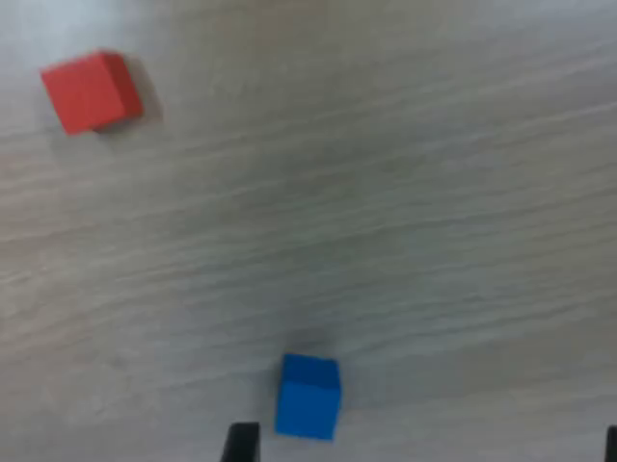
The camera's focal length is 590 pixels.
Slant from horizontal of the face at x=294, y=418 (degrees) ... 4 deg
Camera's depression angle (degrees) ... 77 deg
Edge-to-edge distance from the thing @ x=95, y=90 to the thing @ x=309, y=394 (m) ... 0.121 meters
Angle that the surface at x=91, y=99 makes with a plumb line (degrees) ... 89 deg
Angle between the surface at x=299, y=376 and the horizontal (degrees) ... 89 deg
